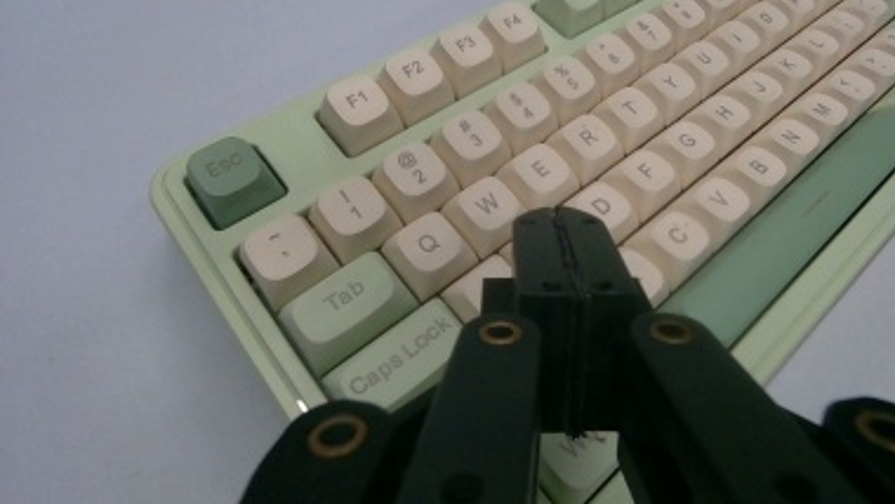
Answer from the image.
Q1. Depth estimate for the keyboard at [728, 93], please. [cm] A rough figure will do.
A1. 17 cm

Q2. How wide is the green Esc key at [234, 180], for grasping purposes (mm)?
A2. 19 mm

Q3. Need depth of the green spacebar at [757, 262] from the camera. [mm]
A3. 134 mm

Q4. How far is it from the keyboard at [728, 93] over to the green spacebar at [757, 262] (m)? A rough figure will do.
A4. 0.06 m

